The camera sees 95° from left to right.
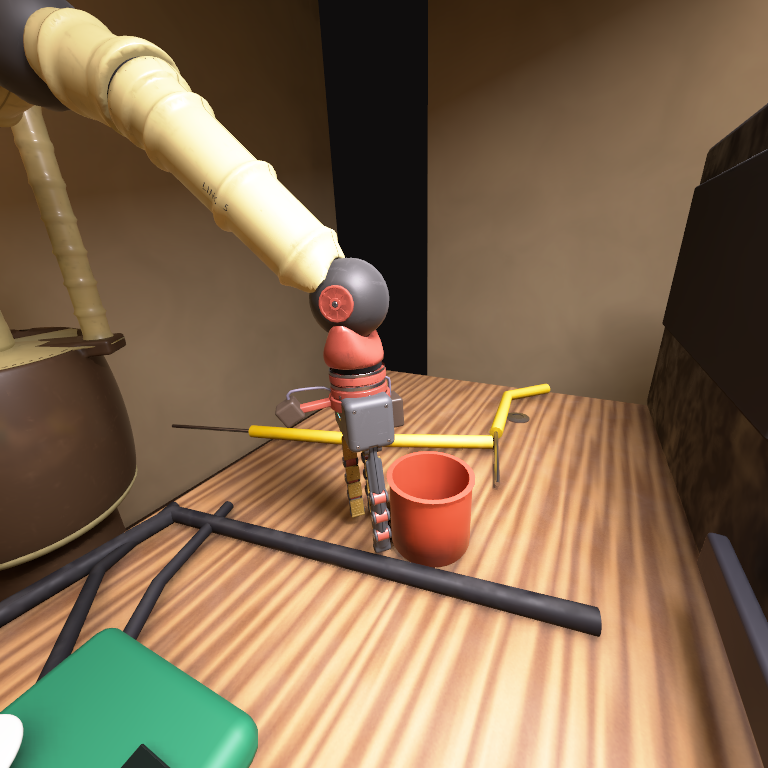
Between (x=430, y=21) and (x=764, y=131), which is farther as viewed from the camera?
(x=430, y=21)

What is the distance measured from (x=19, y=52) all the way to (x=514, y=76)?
2.074 metres

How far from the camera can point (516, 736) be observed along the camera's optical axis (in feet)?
0.907

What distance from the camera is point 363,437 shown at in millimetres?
364

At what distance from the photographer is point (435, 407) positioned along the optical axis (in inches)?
33.86

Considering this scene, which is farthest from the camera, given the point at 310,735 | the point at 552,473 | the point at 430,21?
the point at 430,21

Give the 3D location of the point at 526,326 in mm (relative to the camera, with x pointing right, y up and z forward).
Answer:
(842, 340, 2058)

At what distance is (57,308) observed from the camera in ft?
4.150

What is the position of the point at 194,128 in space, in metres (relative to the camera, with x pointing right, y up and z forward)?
(-0.173, 0.233, 0.318)

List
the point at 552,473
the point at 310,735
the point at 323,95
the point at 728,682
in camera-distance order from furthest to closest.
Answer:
the point at 323,95 → the point at 552,473 → the point at 728,682 → the point at 310,735

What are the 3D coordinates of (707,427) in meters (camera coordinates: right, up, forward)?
(0.414, -0.056, 0.446)

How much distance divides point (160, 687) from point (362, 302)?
34.6cm

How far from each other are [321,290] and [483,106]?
2.082m

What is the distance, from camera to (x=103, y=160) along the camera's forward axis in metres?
1.323

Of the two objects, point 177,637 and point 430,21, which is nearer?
point 177,637

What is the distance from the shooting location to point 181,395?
1716 millimetres

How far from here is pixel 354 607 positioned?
383mm

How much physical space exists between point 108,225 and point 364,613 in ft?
5.538

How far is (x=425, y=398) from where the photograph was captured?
0.915 meters

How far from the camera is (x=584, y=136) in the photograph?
165.4 centimetres

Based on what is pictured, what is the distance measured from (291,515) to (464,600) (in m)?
0.270

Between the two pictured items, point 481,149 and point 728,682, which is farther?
point 481,149

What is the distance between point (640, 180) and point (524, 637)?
2.029m
